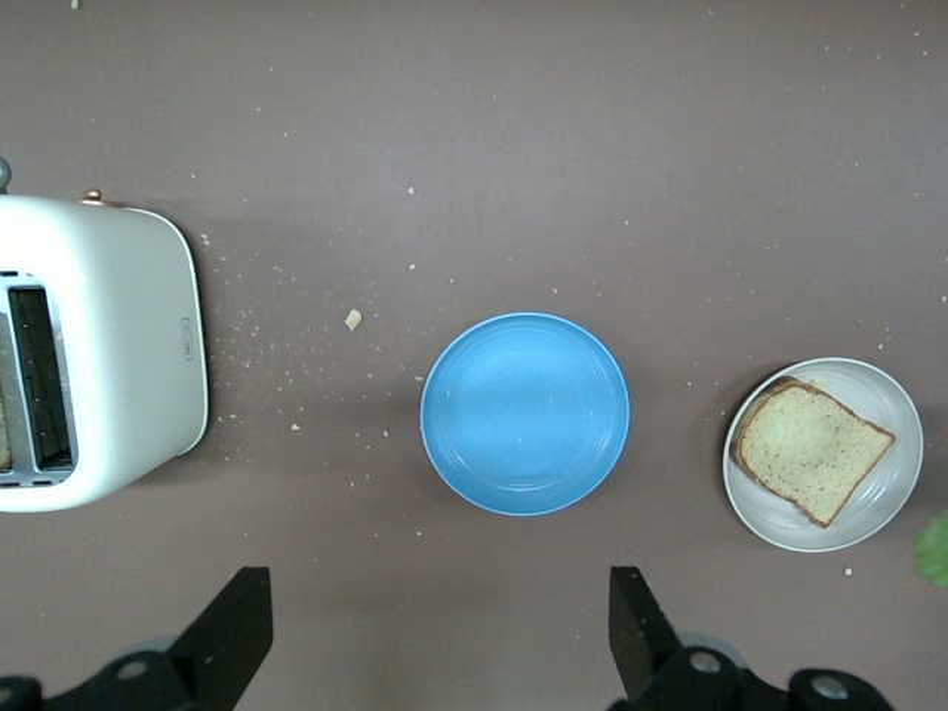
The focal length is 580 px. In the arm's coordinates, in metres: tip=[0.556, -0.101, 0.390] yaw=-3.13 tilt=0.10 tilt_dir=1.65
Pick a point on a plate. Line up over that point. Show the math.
Plate: pixel (525, 399)
Spot straight below the gripper: (465, 352)
Error right in the picture ≈ 0.056 m
Error up in the picture ≈ -0.048 m
Picture right, in the arm's axes = (cos(yaw), sin(yaw)) = (cos(-3.13), sin(-3.13)) = (-1.000, -0.012)
Picture up, in the arm's axes = (-sin(yaw), cos(yaw)) = (0.012, -1.000)
Move = error right * picture right + error up * picture up = 0.056 * (-1.000, -0.012) + (-0.048) * (0.012, -1.000) = (-0.057, 0.047) m
Target = tip + move = (0.556, -0.101) + (-0.057, 0.047) = (0.499, -0.054) m
Length of the move = sqrt((-0.057)^2 + 0.047^2) = 0.074 m
Lined up already (within 0.02 m)? 0.074 >= 0.02, so no
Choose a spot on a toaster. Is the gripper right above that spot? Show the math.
Toaster: pixel (104, 369)
Spot straight below the gripper: (465, 352)
Error right in the picture ≈ -0.248 m
Error up in the picture ≈ 0.019 m (as if seen from straight overhead; perspective puts the point's pixel below the landing spot)
Picture right, in the arm's axes = (cos(yaw), sin(yaw)) = (cos(-3.13), sin(-3.13)) = (-1.000, -0.012)
Picture up, in the arm's axes = (-sin(yaw), cos(yaw)) = (0.012, -1.000)
Move = error right * picture right + error up * picture up = -0.248 * (-1.000, -0.012) + 0.019 * (0.012, -1.000) = (0.248, -0.016) m
Target = tip + move = (0.556, -0.101) + (0.248, -0.016) = (0.804, -0.117) m
Length of the move = sqrt(0.248^2 + (-0.016)^2) = 0.249 m
Lined up (within 0.02 m)? 0.249 >= 0.02, so no
